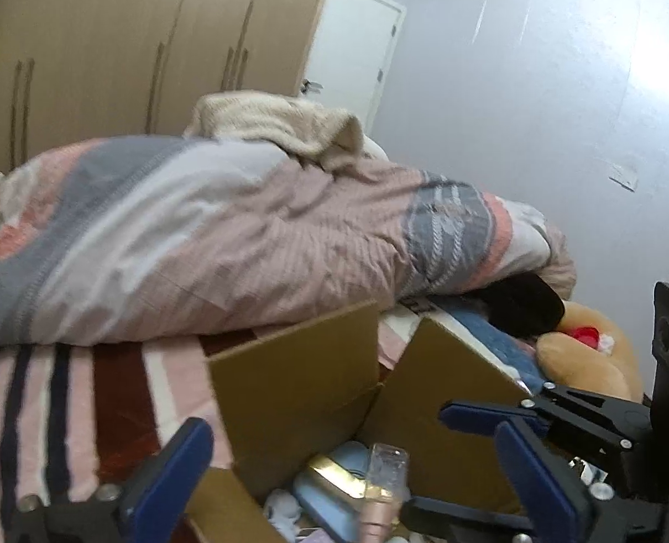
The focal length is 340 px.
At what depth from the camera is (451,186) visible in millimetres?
820

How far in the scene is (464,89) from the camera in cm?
210.1

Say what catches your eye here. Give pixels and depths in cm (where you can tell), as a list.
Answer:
- gold band [328, 491]
- open cardboard box [295, 389]: 19.8 cm
- plush toy [588, 351]: 44.8 cm
- pink pump [383, 500]: 20.2 cm

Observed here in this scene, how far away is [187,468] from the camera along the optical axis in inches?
3.27

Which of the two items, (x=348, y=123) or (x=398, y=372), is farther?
(x=348, y=123)

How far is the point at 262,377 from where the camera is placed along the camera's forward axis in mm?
178

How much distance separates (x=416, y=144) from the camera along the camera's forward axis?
8.400 feet

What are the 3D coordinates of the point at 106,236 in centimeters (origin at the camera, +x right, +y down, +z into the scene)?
(-29.0, -5.5, 36.3)

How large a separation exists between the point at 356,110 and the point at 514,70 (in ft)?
4.766

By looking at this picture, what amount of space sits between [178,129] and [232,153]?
4.937 feet

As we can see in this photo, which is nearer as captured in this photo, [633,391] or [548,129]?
[633,391]

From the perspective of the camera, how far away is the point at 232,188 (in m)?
0.512

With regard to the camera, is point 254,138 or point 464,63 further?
point 464,63

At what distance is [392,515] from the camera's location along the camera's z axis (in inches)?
7.79

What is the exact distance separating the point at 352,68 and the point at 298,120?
230.2 cm

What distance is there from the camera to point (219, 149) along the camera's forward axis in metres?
0.542

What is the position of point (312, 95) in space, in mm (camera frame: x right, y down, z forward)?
(-200, -1468, 2545)

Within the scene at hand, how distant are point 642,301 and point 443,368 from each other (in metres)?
1.886
